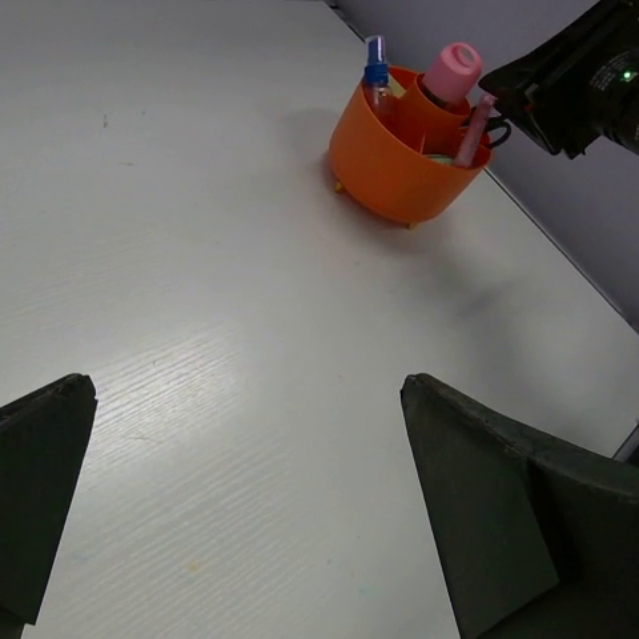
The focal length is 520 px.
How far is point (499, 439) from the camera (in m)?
0.092
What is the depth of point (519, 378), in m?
0.491
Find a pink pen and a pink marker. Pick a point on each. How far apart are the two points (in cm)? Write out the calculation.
Pink pen: pixel (481, 116), depth ≈ 47.6 cm
Pink marker: pixel (454, 73), depth ≈ 44.8 cm
Difference across the image ≈ 4.3 cm
Depth difference = 47.6 − 44.8 = 2.8 cm
Straight-line distance = √(difference across the image² + depth difference²) = √(4.3² + 2.8²) = 5.1 cm
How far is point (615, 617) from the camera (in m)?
0.065
